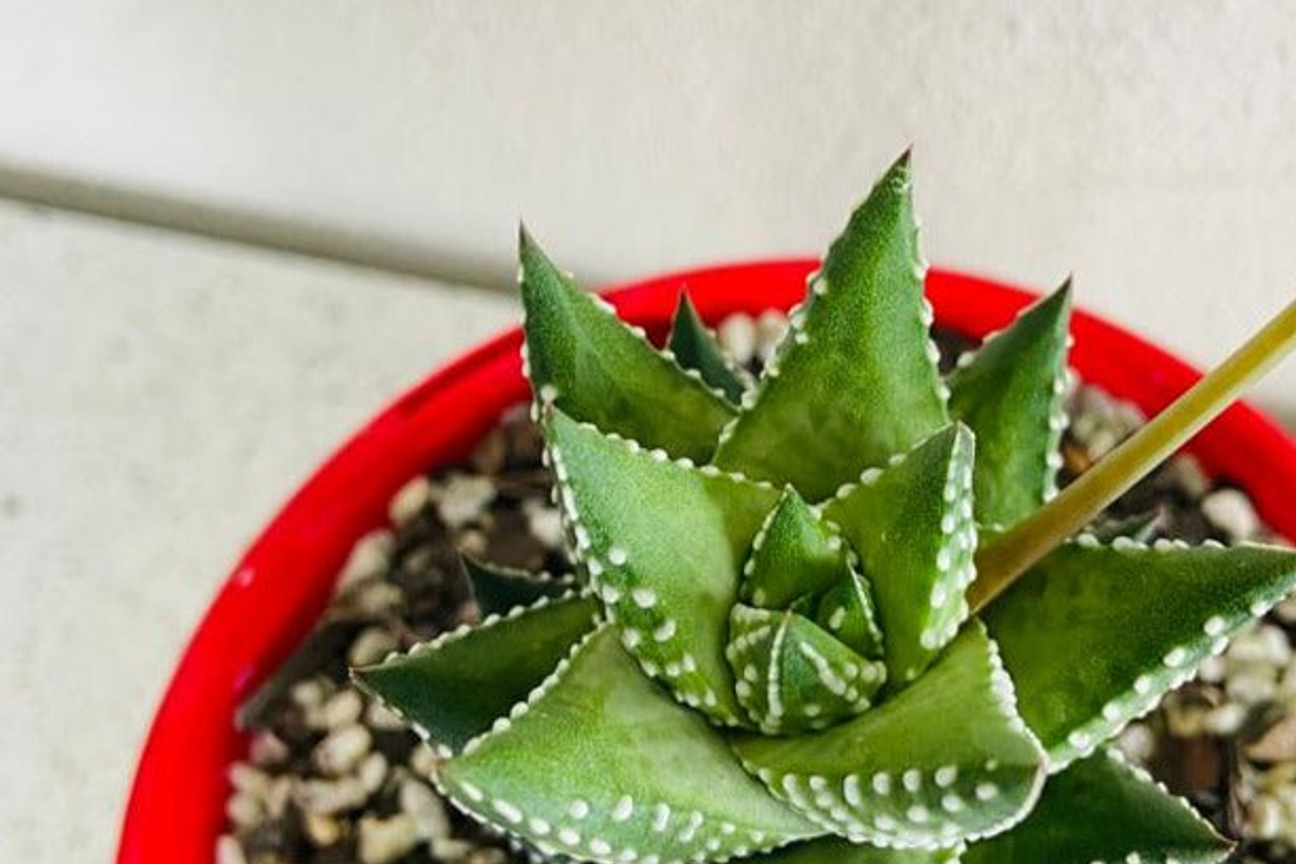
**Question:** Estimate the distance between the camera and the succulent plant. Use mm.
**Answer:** 221 mm

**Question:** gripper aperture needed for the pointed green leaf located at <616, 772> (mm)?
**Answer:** 15 mm

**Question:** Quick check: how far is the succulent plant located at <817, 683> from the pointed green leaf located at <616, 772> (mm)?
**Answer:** 17 mm

